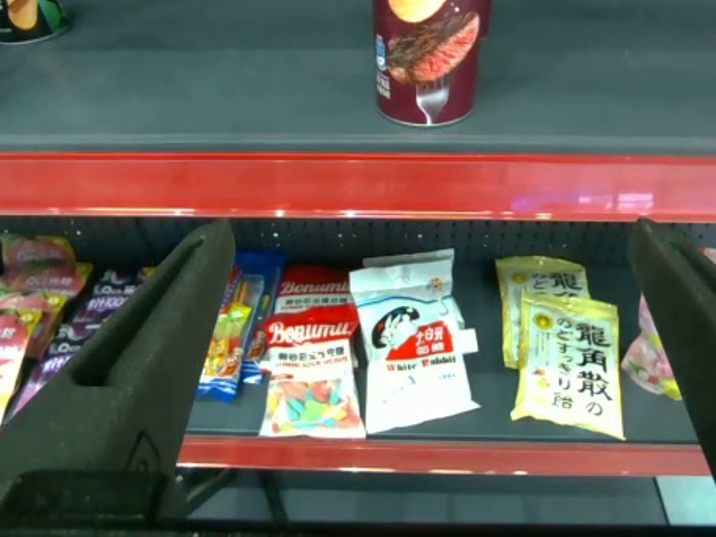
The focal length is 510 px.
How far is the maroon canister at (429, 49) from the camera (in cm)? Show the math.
Actual size ≈ 5.9 cm
Endpoints: (376, 49), (478, 49)
Size in pixels = 478 − 376 = 102 px
Depth = focal length × actual size ÷ size in pixels = 510 × 5.9 ÷ 102 = 29.5 cm
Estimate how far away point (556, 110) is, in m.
0.336
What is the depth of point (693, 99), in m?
0.345
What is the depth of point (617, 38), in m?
0.416
